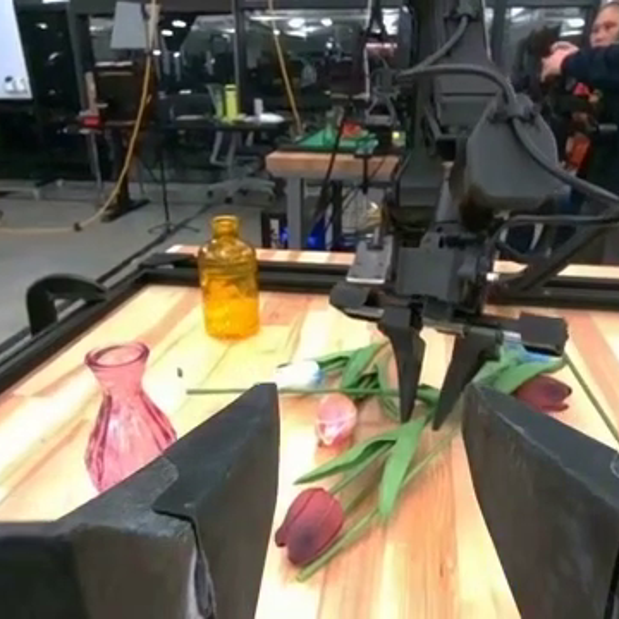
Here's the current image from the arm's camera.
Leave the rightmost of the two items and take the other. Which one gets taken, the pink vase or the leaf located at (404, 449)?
The pink vase
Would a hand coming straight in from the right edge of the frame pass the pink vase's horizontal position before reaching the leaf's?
No
